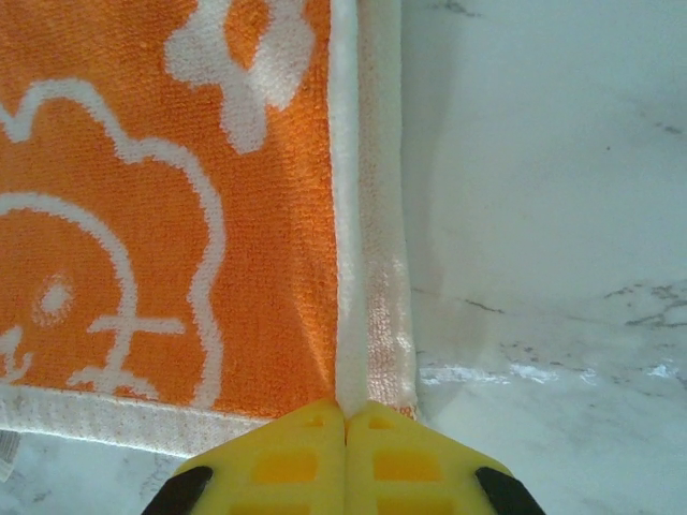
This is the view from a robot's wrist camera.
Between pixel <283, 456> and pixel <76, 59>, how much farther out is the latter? 5.0 cm
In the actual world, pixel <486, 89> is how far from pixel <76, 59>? 11.3 cm
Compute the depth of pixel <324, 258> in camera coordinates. 10.9 cm
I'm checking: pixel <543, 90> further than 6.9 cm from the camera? yes
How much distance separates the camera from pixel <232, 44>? 10.6 cm
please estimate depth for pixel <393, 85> 10.0 cm
